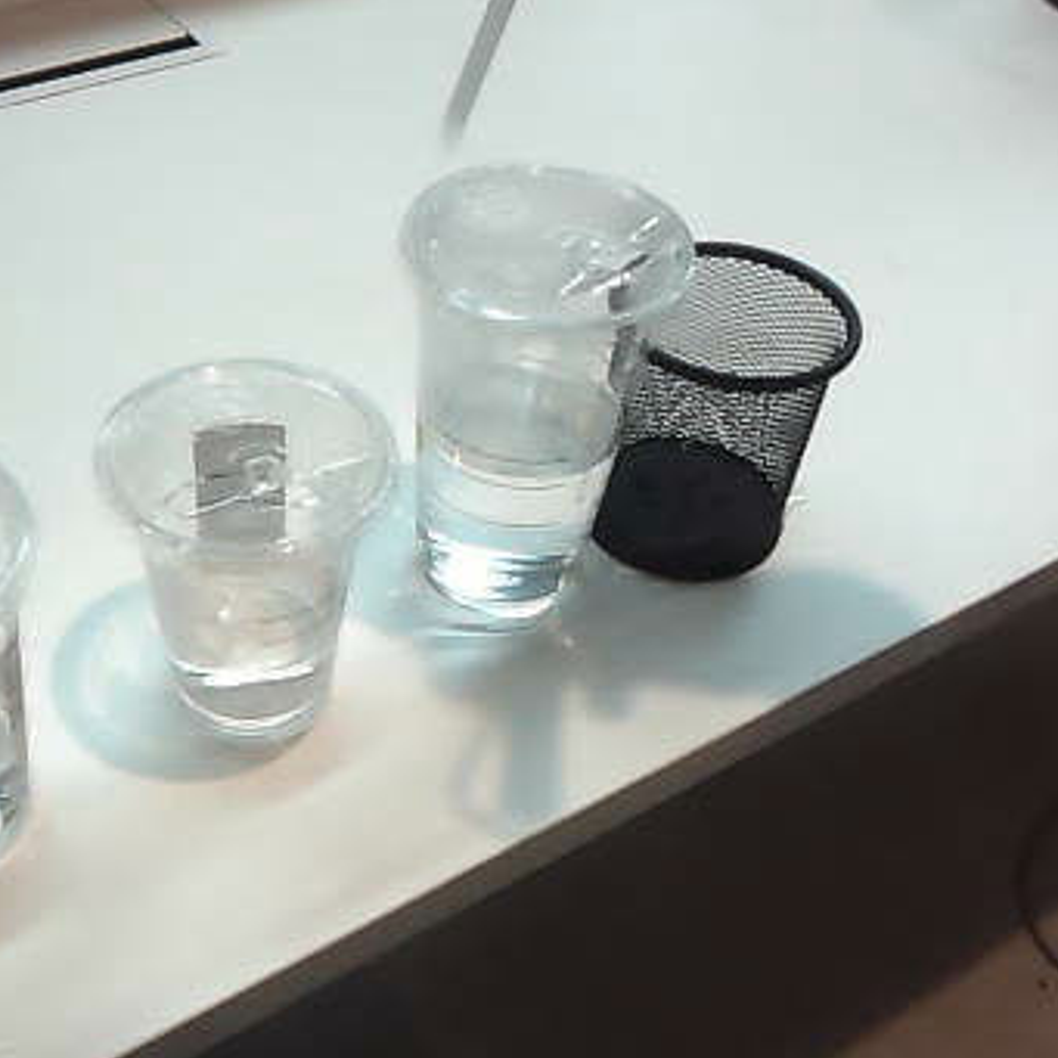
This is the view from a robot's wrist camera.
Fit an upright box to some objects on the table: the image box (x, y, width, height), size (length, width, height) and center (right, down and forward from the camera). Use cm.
1. clear plastic cup: [96, 360, 298, 382]; [8.9, 7.8, 11.1]; [-9.7, 1.4, 47.8] cm

